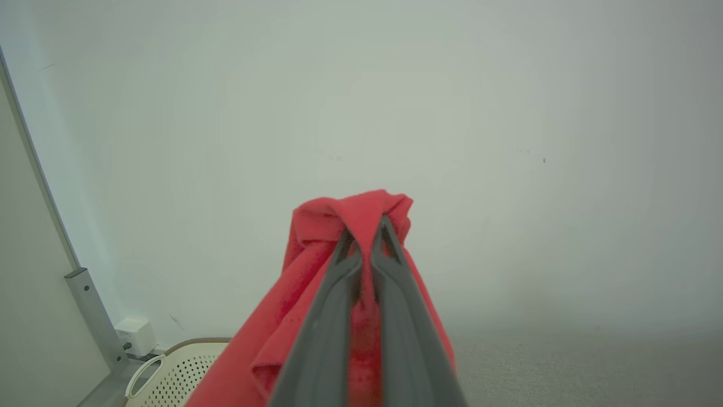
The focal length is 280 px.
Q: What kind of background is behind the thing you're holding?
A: There is a plain, pale wall behind it.
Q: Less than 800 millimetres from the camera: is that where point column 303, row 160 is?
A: yep
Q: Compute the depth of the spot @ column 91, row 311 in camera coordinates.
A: roughly 625 millimetres
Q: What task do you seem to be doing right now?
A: Picking up a piece of cloth
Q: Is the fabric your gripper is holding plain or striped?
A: Plain
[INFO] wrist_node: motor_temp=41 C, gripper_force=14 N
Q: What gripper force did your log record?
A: 14 N
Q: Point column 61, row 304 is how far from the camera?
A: roughly 568 millimetres
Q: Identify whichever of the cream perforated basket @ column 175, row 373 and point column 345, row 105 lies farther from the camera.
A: the cream perforated basket @ column 175, row 373
